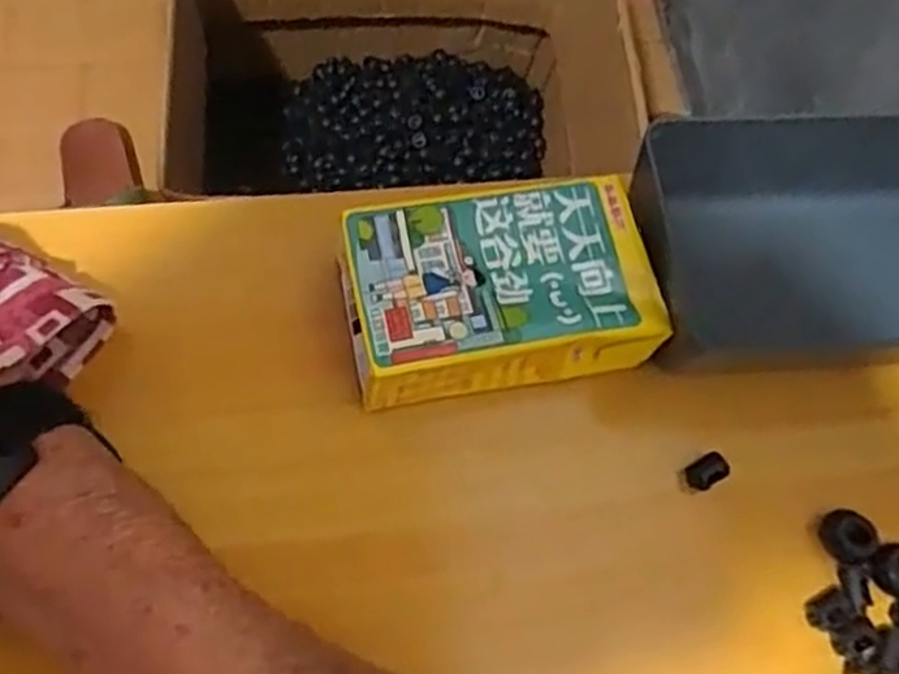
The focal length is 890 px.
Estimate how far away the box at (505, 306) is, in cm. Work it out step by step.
Edges: (345, 310), (651, 264)
Physical span ≈ 11.3 cm
Span in the image = √((651 − 345)² + (310 − 264)²) = 309 px
Depth = focal length × physical span ÷ span in the image = 890 × 11.3 ÷ 309 = 32.5 cm
